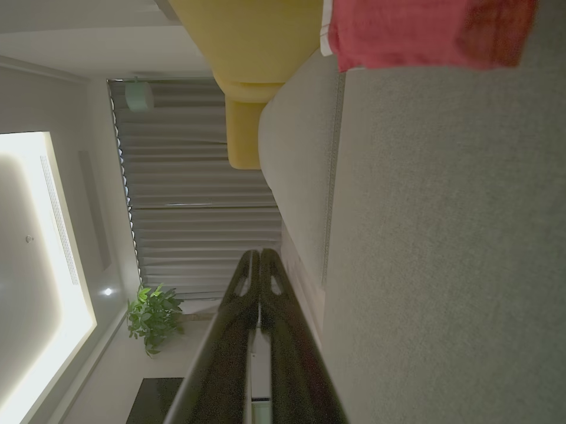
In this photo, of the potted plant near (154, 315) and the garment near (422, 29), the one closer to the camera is the garment.
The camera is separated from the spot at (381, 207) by 25.7 centimeters.
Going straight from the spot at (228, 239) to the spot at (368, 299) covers 379.6 centimeters.
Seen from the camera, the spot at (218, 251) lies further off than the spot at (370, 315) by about 373.0 centimeters.
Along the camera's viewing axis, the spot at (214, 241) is 395.5 centimeters out.
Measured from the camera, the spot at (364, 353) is 28.1 centimeters away.
